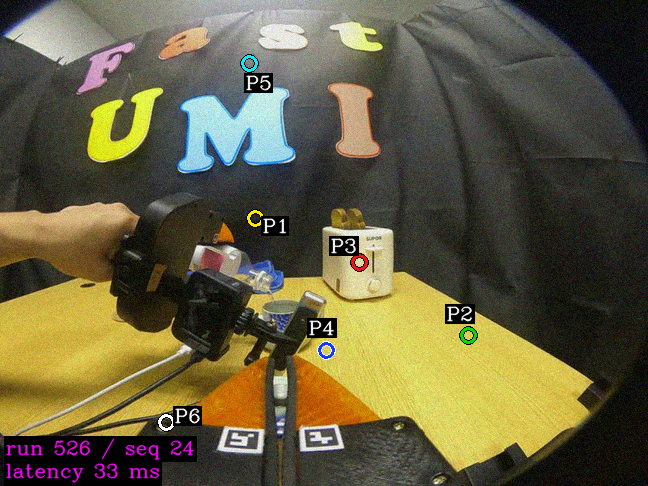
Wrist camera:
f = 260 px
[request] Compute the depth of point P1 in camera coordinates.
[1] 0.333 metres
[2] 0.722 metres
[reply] 2
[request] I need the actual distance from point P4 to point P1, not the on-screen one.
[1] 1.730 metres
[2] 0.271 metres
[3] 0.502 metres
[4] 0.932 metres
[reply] 3
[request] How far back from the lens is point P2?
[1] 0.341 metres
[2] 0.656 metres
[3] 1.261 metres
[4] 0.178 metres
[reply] 1
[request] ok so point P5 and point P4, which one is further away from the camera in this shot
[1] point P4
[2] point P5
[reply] 2
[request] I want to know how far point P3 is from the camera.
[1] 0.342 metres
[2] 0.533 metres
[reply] 2
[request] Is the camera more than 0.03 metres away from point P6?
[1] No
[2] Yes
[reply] 2
